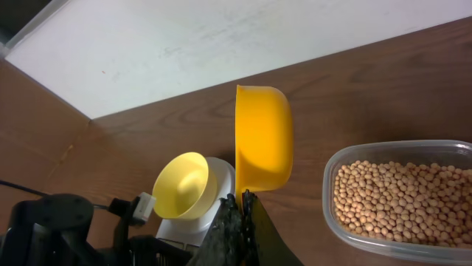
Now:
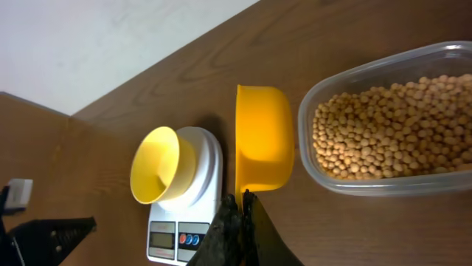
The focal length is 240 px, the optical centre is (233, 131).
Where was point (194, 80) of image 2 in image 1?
[224, 116]
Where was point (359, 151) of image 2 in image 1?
[375, 213]
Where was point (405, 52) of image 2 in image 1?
[423, 141]
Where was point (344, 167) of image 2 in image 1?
[359, 224]
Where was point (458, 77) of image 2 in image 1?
[463, 170]
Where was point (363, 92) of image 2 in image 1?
[382, 164]
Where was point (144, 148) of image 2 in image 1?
[170, 167]
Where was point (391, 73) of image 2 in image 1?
[408, 154]
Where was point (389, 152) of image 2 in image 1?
[400, 220]
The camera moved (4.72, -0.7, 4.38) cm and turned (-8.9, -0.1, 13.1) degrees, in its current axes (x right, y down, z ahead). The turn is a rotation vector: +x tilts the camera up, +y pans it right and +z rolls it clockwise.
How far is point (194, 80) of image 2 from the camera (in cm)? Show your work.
In image 1: (224, 116)
Lens distortion: small
Without the rotation = (224, 116) rotated by (8.9, 0.1, -13.1) degrees = (217, 81)
Disparity in x = 217 − 194 = 23 px
Pixels from centre = 217 − 233 = -16 px
Depth = (focal length × move right − pixels from centre × move ahead) ÷ disparity = (240 × 4.72 − (-16) × 4.38) ÷ 23 = (1132.8 − (-70.08)) ÷ 23 = 1202.88 ÷ 23 = 52.3 cm
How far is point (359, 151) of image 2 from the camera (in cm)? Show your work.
In image 1: (375, 213)
Lens distortion: small
Without the rotation = (375, 213) rotated by (8.9, 0.1, -13.1) degrees = (382, 141)
Disparity in x = 382 − 359 = 23 px
Pixels from centre = 382 − 233 = 149 px
Depth = (focal length × move right − pixels from centre × move ahead) ÷ disparity = (240 × 4.72 − 149 × 4.38) ÷ 23 = (1132.8 − 652.62) ÷ 23 = 480.18 ÷ 23 = 20.9 cm
